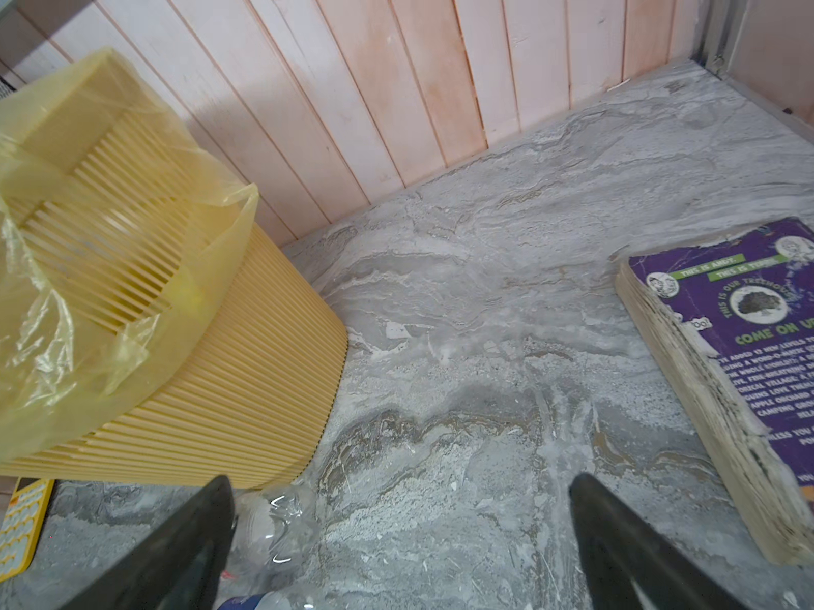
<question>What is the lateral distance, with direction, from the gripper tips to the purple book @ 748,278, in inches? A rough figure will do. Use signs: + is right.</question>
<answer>+10</answer>
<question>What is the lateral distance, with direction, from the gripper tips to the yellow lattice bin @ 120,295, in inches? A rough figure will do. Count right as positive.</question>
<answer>-6</answer>
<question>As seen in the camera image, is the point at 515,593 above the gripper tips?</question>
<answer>no</answer>
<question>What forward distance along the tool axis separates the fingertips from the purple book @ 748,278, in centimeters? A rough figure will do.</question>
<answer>17</answer>
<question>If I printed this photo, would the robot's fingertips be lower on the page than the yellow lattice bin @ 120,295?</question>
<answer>yes</answer>
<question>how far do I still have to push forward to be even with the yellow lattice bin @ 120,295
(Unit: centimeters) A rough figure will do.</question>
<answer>10</answer>
